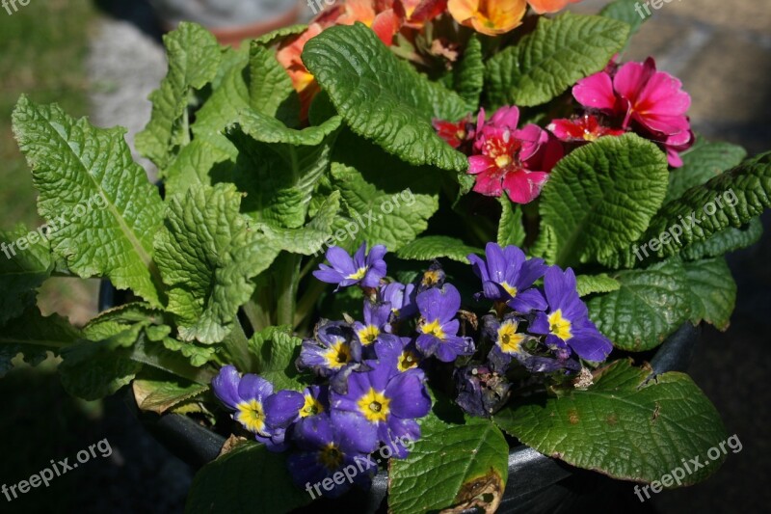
1. what length is the cluster of pink flowers near x=592, y=121
13 cm, roughly.
2. what length is the green leaf near x=624, y=425
12 cm, roughly.
3. what length is the primrose flower near x=642, y=103
7 cm, roughly.
